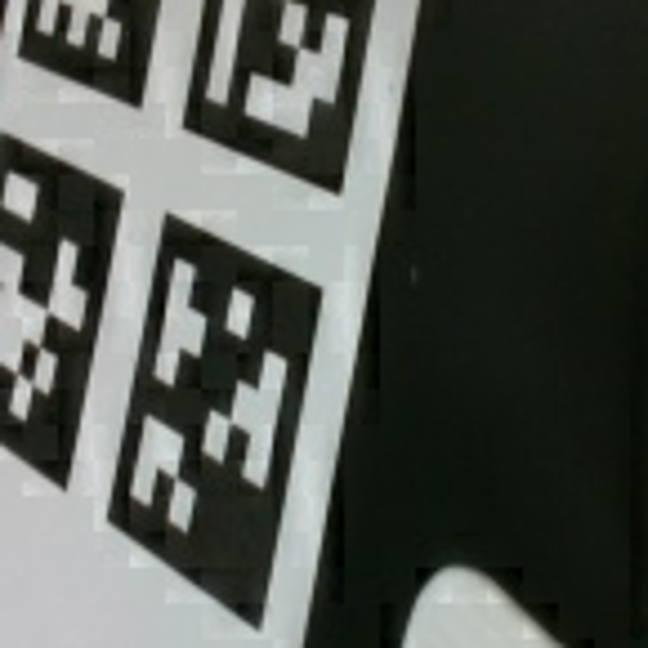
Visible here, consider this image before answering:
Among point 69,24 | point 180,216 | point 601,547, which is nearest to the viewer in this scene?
point 601,547

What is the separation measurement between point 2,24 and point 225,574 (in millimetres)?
122

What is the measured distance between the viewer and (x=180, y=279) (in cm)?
18.3

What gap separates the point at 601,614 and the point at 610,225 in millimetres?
44

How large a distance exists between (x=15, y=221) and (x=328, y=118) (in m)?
0.097

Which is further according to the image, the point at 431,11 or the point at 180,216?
the point at 180,216

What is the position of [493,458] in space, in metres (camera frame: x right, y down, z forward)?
(0.036, 0.016, 0.146)

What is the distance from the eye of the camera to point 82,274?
195 millimetres

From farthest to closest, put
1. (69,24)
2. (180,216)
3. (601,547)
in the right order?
1. (69,24)
2. (180,216)
3. (601,547)

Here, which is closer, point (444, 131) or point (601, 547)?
point (601, 547)

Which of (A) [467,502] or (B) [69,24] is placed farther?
(B) [69,24]

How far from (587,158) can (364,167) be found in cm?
5.0

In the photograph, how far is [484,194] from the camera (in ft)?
0.505

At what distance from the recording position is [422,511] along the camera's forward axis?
5.95 inches

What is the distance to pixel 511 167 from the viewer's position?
0.152m

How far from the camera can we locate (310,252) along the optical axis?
16.9 cm

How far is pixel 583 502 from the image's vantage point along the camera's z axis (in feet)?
0.454

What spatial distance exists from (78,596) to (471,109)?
120 millimetres

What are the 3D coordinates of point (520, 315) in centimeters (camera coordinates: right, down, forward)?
(4.2, -0.1, 14.8)

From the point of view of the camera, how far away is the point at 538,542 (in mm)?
141

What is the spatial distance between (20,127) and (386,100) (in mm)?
112

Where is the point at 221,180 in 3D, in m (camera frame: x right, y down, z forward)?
(-0.026, -0.020, 0.181)

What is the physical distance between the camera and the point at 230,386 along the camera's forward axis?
17.3cm
